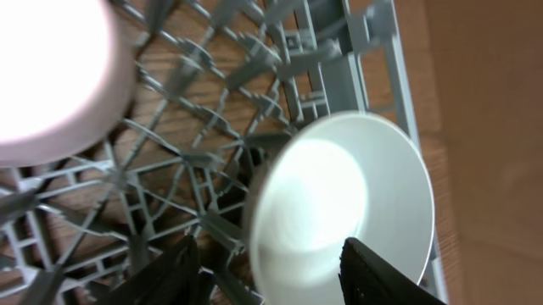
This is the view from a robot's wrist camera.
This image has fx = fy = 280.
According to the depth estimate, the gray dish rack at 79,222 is 17.4 centimetres from the camera.
